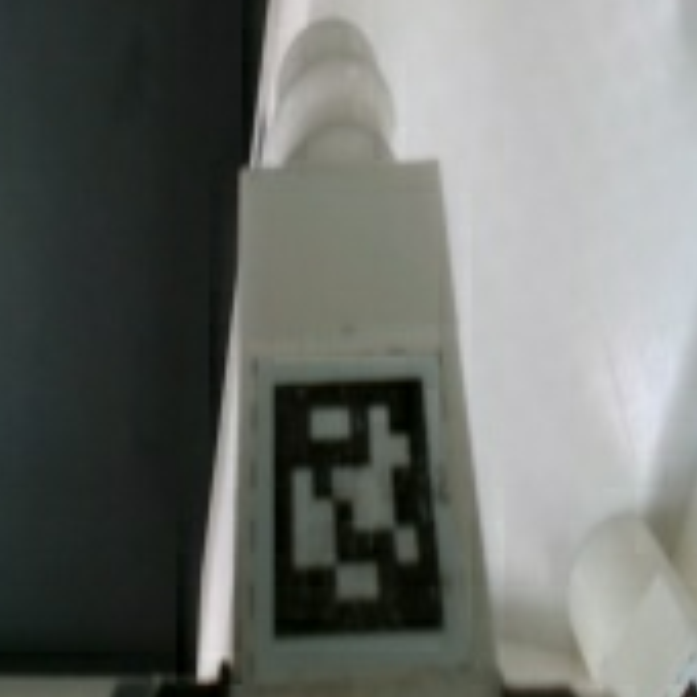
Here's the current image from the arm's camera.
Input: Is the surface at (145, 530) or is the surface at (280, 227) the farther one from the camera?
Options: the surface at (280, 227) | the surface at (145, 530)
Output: the surface at (145, 530)
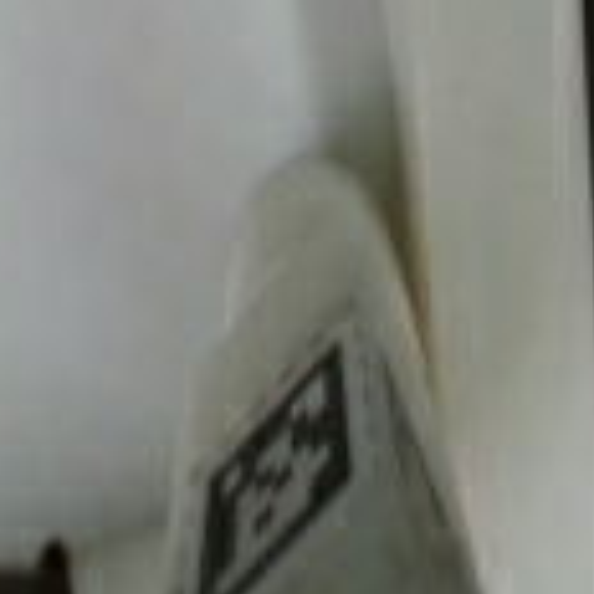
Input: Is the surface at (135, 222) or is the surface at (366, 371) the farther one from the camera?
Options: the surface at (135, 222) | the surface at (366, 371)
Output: the surface at (135, 222)
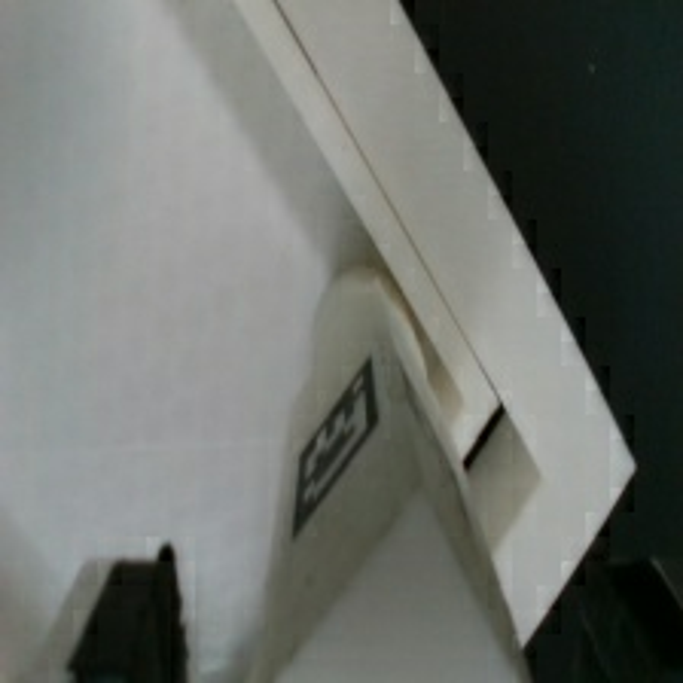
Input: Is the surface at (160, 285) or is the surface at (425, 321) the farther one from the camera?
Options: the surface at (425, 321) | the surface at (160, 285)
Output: the surface at (160, 285)
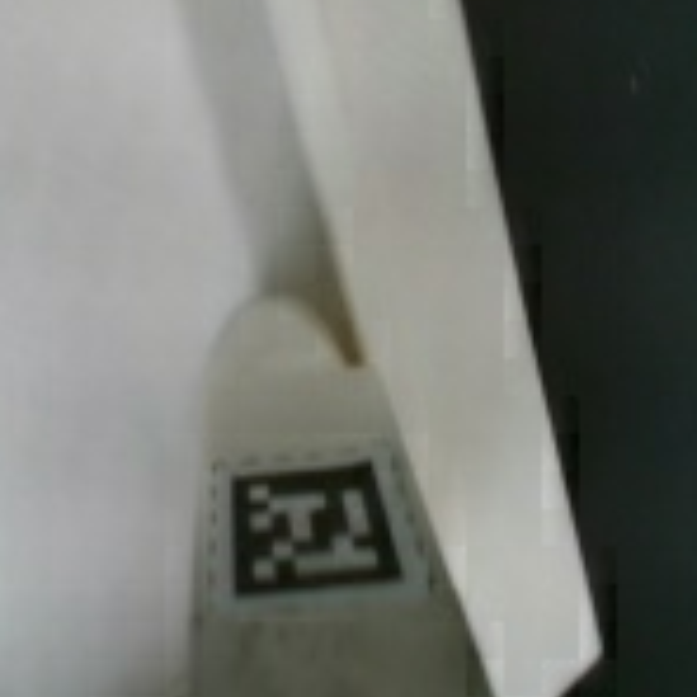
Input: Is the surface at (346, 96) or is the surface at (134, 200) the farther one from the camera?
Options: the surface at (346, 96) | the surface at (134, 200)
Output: the surface at (134, 200)
